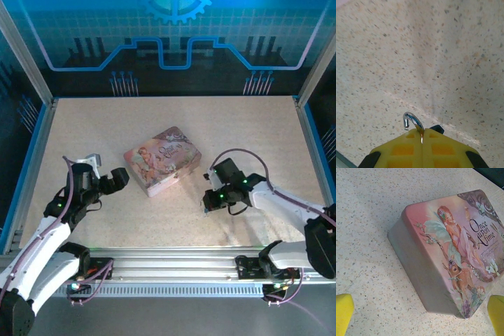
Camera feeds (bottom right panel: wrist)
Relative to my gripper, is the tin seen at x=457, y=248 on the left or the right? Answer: Right.
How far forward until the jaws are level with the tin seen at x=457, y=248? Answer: 5.0in.
